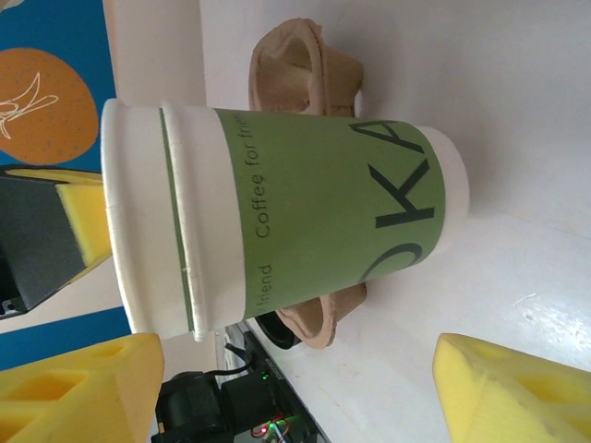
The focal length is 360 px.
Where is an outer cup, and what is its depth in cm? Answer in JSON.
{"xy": [247, 214], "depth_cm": 10.4}
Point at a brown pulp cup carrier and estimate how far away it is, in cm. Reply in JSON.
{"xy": [300, 76], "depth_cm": 26.5}
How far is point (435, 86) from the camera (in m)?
0.18
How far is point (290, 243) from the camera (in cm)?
11.0
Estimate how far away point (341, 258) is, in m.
0.12
